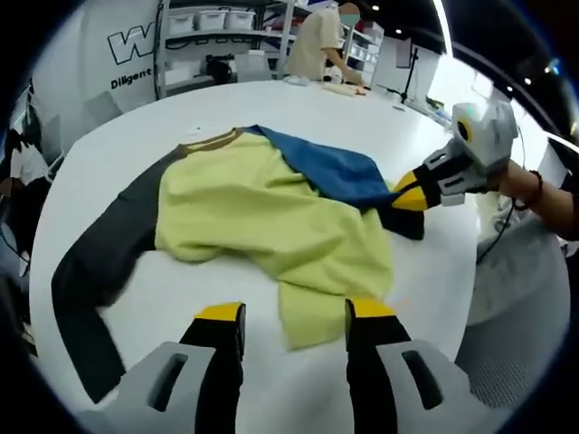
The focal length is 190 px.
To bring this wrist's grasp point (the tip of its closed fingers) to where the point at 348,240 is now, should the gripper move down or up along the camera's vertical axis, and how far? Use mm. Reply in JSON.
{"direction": "up", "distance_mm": 28}

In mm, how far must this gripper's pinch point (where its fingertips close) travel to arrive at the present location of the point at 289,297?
31

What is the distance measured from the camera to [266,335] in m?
0.13

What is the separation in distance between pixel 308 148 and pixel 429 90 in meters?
5.70

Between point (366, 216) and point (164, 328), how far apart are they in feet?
0.77

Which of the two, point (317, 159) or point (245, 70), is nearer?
point (317, 159)

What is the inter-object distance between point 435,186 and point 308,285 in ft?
0.60

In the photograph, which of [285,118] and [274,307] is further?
[285,118]

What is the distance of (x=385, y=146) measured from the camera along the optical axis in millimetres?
423

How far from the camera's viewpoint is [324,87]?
0.94 metres

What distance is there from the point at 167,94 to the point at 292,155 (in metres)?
1.91

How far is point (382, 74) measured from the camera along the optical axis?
3355 mm

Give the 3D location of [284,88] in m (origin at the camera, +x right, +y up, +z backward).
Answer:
(-0.046, 0.635, -0.793)

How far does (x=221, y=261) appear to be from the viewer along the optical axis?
16.6 cm

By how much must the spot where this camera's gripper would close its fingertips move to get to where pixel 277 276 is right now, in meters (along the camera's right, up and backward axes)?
(-0.012, -0.001, -0.037)

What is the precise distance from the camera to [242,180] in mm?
243

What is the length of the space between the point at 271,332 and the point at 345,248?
103mm

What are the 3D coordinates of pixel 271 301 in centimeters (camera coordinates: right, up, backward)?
(-1.8, -7.0, -14.8)

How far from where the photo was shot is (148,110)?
489 millimetres

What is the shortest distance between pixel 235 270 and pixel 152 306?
0.292ft

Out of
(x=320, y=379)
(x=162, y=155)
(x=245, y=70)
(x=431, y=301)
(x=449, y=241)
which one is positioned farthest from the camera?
(x=245, y=70)

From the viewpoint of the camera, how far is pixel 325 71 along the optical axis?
119.8cm

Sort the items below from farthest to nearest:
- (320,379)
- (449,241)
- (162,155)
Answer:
(162,155) → (449,241) → (320,379)

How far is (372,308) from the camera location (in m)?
0.09

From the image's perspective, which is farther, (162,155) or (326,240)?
(162,155)

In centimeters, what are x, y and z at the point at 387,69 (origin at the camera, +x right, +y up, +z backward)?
(227.3, 358.3, -319.2)

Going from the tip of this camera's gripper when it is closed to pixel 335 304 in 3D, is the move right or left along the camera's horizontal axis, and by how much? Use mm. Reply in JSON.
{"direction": "right", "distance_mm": 38}
